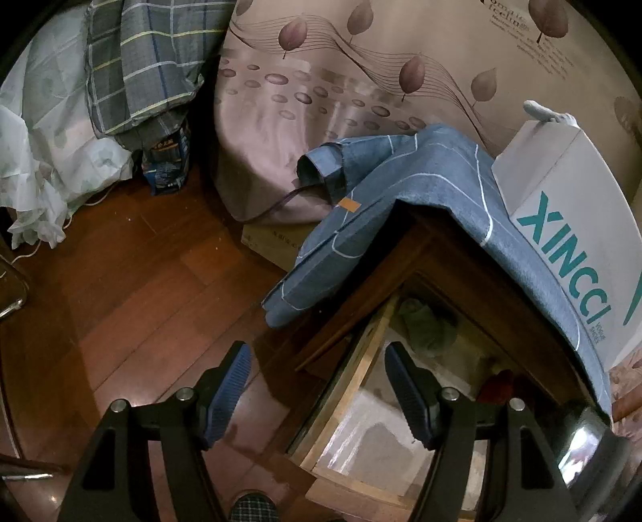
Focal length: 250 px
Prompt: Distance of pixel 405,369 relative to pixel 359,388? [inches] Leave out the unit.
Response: 8.3

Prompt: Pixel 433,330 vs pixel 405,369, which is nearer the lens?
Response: pixel 405,369

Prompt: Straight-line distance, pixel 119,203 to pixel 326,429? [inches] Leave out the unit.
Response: 33.0

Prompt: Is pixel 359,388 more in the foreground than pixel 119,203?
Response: Yes.

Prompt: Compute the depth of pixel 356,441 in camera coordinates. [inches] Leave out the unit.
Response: 9.1

